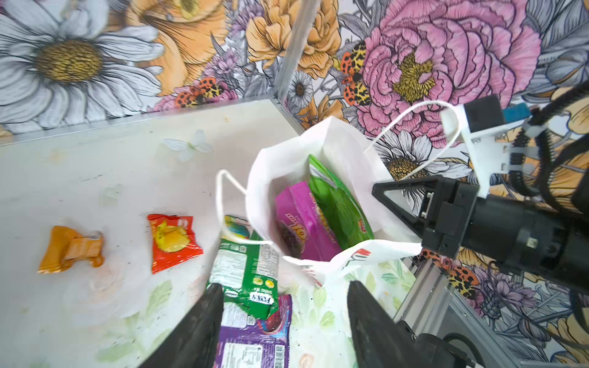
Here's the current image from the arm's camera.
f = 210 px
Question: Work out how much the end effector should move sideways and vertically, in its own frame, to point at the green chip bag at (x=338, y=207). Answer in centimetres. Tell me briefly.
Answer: You'd move 8.6 cm right and 11.5 cm down.

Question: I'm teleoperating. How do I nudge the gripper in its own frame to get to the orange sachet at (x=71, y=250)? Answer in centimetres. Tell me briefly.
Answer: It's 34.8 cm left, 15.9 cm down and 18.5 cm forward.

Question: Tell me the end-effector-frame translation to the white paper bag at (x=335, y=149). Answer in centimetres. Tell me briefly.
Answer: Shift 7.6 cm right, 2.4 cm down and 25.6 cm forward.

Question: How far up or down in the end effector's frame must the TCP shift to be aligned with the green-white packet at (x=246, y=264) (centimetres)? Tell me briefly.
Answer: You'd move 22.6 cm down.

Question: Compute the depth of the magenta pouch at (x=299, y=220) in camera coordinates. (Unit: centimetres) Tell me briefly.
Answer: That's 32.9 cm.

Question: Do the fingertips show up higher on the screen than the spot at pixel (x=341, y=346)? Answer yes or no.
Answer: Yes.

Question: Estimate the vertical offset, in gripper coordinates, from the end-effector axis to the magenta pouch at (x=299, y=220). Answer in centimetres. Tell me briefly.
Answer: It's 11.6 cm down in the gripper's frame.

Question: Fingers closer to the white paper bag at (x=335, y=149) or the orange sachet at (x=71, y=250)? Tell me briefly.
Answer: The white paper bag is nearest.

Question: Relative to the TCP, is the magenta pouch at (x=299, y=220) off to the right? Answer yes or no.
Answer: Yes.

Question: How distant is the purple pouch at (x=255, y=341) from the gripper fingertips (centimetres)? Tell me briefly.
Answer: It measures 31.2 cm.

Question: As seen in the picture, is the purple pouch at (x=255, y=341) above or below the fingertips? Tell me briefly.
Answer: In the picture, the purple pouch at (x=255, y=341) is below the fingertips.

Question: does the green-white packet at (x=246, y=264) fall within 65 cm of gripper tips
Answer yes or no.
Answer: Yes.

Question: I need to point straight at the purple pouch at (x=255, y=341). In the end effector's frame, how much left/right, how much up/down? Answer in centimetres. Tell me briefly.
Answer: Go 5.3 cm left and 28.1 cm down.

